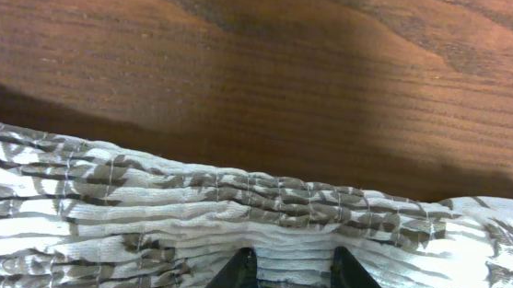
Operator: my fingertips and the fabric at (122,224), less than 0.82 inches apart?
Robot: no
